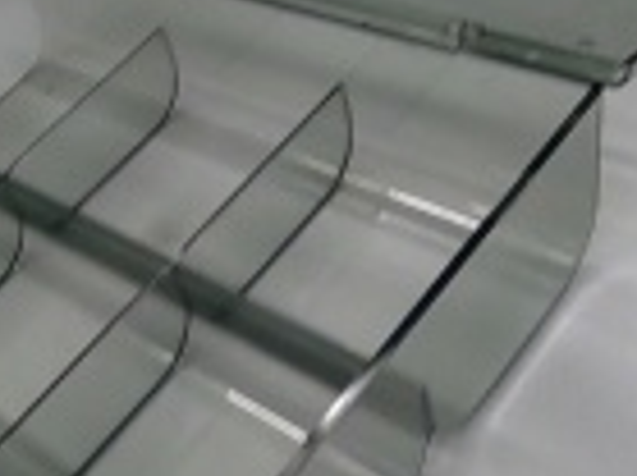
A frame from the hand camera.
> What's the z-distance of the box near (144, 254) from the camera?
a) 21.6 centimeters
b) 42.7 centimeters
a
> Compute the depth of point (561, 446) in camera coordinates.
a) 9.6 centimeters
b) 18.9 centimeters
b
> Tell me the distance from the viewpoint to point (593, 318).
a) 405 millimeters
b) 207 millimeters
b
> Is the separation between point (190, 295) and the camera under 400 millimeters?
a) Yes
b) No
a
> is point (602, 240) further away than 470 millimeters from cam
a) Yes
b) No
b
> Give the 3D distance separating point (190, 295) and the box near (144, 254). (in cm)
1.6 centimeters.
